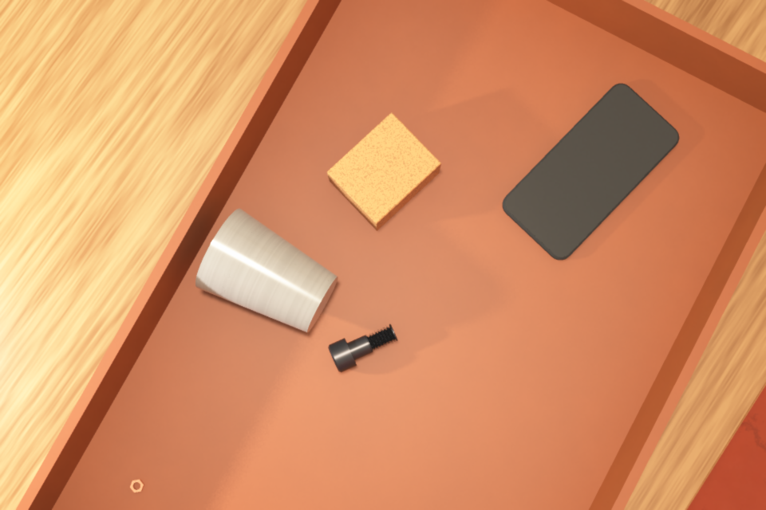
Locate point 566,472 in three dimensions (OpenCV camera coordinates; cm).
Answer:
(15.0, 17.7, 88.8)

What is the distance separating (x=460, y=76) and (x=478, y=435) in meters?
0.304

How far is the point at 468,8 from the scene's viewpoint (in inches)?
36.90

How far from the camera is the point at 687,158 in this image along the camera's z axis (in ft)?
3.017

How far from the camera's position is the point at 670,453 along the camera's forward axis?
0.892m

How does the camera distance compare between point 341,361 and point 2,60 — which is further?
point 2,60

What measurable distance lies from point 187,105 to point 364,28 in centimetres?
16.5

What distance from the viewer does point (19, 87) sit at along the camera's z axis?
3.065 feet

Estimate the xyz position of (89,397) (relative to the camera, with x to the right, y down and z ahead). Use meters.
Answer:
(-0.223, 0.108, 0.826)

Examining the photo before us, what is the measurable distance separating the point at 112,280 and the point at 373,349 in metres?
0.227

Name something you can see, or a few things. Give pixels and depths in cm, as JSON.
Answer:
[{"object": "box", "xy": [384, 171], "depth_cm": 87.8}, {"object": "phone", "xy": [590, 171], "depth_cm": 91.0}]

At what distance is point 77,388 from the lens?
90.2 centimetres

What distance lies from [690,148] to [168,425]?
49.4 centimetres

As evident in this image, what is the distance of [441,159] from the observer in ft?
3.021

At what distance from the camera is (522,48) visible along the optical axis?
932 mm

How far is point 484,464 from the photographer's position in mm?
889
